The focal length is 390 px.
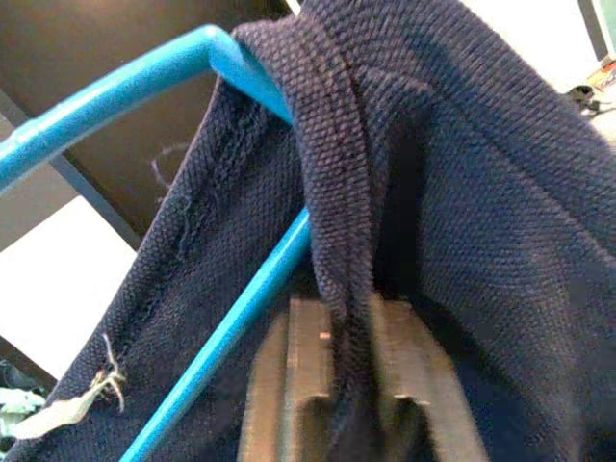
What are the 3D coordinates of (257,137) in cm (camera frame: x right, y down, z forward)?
(-1.0, -1.8, 8.0)

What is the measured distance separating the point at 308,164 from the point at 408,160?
2.2 cm

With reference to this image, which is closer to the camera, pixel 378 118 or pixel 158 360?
pixel 378 118

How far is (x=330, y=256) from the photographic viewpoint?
0.249 feet

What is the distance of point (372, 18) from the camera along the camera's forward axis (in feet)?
0.230

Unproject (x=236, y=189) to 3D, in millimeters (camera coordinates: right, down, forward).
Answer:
(-15, -7, 84)

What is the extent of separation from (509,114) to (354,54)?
31 millimetres

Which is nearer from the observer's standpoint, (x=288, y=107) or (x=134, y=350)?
(x=288, y=107)

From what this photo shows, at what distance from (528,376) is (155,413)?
0.095 m

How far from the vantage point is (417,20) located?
70 millimetres

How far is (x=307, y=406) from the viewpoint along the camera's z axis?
6.2 centimetres

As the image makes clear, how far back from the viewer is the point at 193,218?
0.085m

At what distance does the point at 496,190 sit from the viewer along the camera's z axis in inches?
3.08

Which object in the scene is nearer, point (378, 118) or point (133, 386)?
point (378, 118)

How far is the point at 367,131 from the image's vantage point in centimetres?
7.2

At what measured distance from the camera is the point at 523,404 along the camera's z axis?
0.093 metres

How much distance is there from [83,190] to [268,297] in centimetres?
93.7

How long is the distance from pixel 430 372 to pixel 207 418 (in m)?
0.075

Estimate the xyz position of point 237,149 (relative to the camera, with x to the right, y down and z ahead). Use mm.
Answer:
(-14, -15, 80)

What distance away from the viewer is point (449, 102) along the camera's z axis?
73 mm

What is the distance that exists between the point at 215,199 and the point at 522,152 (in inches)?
2.45
